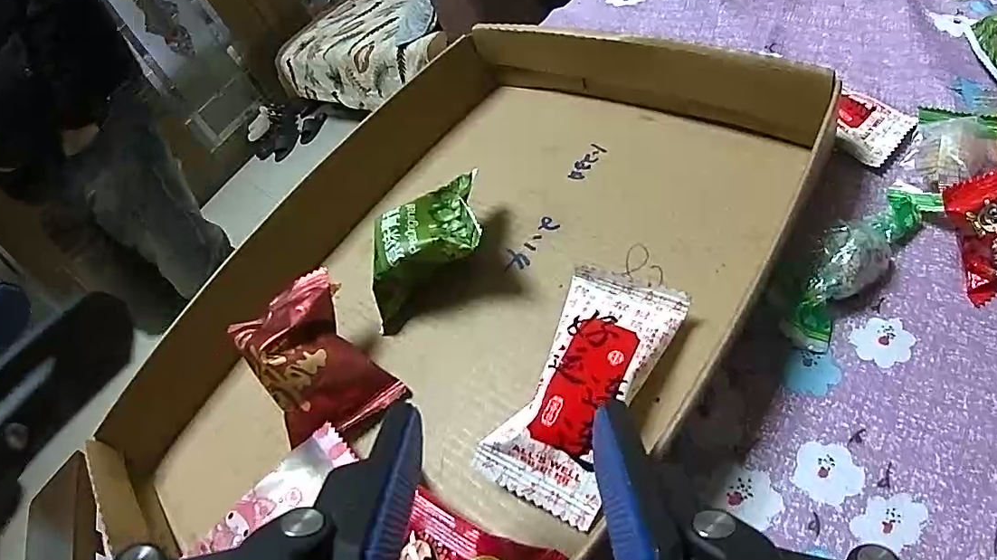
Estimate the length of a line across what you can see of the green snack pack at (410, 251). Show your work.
Actual size ≈ 5.4 cm
Edge pixels: (372, 290), (472, 190)
Size in pixels = √((472 − 372)² + (290 − 190)²) = 141 px
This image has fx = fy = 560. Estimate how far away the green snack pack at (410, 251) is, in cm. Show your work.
Depth = focal length × actual size ÷ size in pixels = 560 × 5.4 ÷ 141 = 21.4 cm
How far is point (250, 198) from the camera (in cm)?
241.6
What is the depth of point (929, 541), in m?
0.100
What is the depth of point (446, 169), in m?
0.277
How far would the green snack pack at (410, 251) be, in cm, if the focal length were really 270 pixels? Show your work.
Depth = focal length × actual size ÷ size in pixels = 270 × 5.4 ÷ 141 = 10.3 cm
